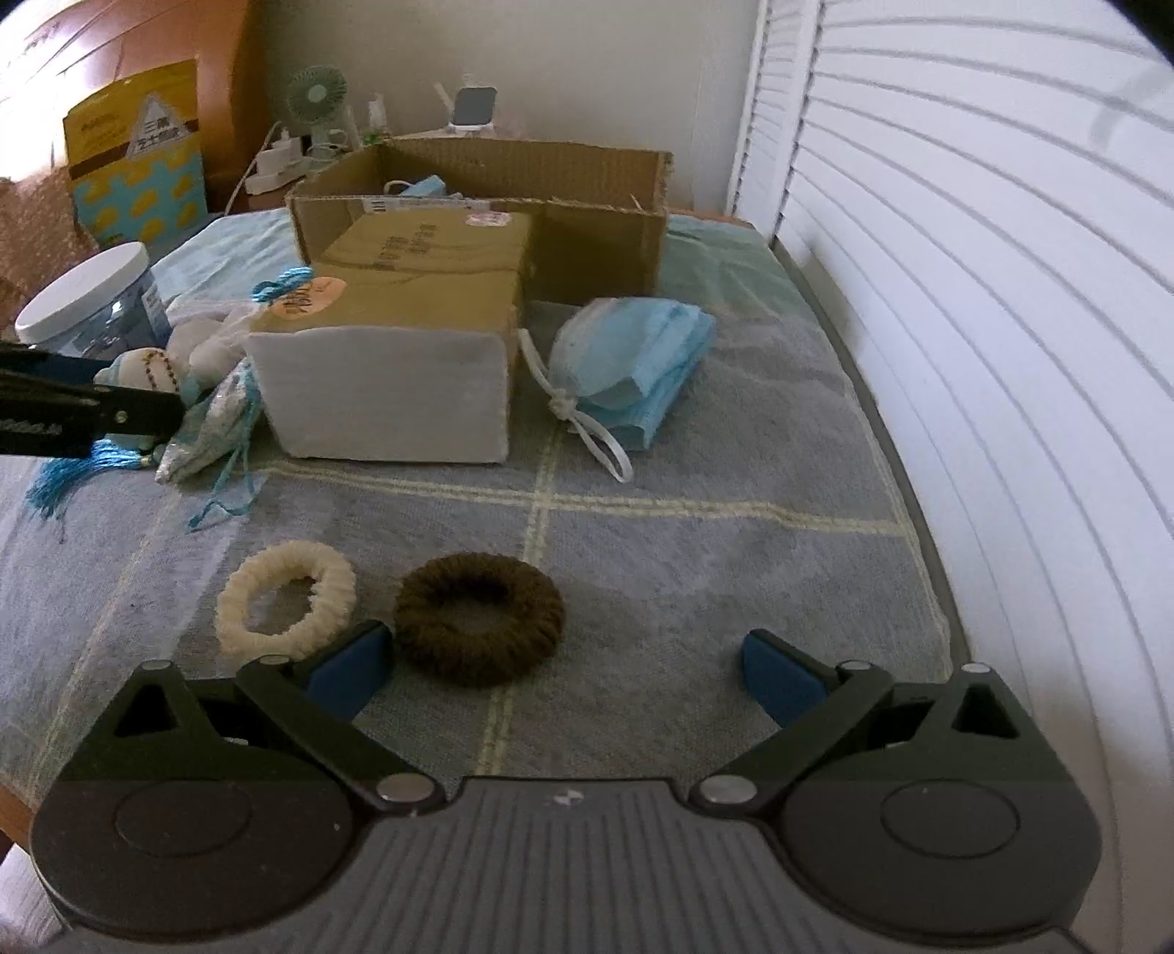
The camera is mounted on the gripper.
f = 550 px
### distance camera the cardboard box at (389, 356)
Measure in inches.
6.7 inches

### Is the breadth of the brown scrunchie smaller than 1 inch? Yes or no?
no

